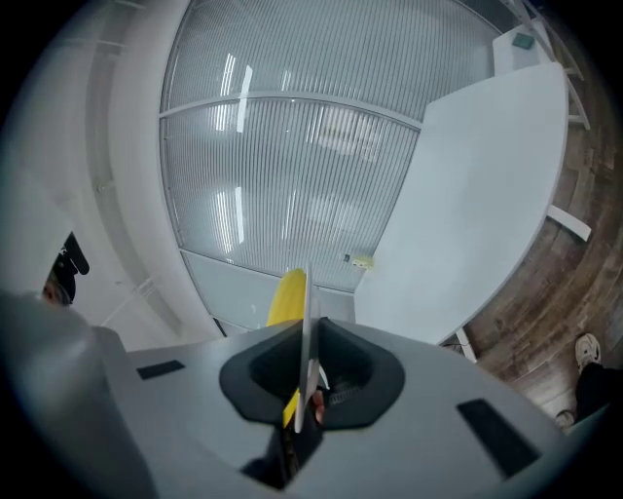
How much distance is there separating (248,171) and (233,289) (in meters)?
1.058

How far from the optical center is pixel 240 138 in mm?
617

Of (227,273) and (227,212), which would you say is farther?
(227,273)

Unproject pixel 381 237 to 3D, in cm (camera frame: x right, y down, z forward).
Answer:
(38.3, -5.8, 78.8)

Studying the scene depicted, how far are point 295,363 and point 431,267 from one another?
0.463 metres

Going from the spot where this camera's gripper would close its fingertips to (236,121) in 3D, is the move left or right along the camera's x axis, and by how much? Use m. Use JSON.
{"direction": "left", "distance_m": 0.392}

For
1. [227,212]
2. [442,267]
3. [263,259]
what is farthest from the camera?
[263,259]

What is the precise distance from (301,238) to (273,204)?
256 millimetres

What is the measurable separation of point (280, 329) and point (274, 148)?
0.789 m

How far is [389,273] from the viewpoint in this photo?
1.994 feet

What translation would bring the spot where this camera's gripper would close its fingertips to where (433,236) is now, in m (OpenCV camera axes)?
(0.380, -0.088, 0.274)

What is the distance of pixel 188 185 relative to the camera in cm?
78.2

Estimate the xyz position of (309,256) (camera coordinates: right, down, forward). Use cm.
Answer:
(-2.8, 5.9, 93.4)

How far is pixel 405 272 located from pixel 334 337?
0.530 metres

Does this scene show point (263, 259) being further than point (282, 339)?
Yes

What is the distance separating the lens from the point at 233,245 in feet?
3.208

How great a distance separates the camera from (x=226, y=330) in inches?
77.89

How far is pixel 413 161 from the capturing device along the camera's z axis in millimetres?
531

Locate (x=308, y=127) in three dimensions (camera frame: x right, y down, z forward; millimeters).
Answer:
(-24, -553, 565)

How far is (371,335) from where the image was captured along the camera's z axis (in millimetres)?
71

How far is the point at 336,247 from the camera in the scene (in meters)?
0.873

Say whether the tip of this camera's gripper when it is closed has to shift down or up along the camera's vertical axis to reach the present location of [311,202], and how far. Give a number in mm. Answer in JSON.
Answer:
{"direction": "up", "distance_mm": 292}

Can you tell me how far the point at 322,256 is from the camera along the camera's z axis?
3.019 ft

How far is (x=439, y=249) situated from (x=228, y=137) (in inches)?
41.30

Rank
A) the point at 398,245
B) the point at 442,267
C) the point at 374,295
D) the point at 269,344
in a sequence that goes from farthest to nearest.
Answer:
1. the point at 374,295
2. the point at 398,245
3. the point at 442,267
4. the point at 269,344

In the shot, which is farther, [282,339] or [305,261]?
[305,261]

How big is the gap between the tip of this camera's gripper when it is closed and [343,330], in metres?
0.036
